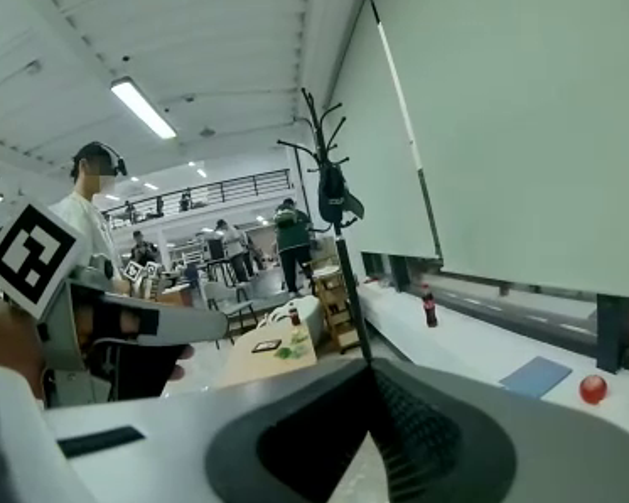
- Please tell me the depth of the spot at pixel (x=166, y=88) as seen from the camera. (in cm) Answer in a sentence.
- The distance between the lens and the spot at pixel (x=166, y=88) is 230.8 cm.
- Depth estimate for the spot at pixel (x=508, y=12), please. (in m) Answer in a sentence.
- The distance between the lens and the spot at pixel (x=508, y=12) is 0.431 m.
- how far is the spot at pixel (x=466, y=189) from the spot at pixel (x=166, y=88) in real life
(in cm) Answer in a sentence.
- The spot at pixel (x=166, y=88) and the spot at pixel (x=466, y=189) sit about 297.4 cm from each other.
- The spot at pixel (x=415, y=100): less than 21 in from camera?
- no
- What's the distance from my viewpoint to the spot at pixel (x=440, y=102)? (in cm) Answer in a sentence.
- In camera coordinates, the spot at pixel (x=440, y=102) has a depth of 88.7 cm.
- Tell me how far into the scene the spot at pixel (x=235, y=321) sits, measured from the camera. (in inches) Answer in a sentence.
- In this image, the depth of the spot at pixel (x=235, y=321) is roughly 132.0 in.
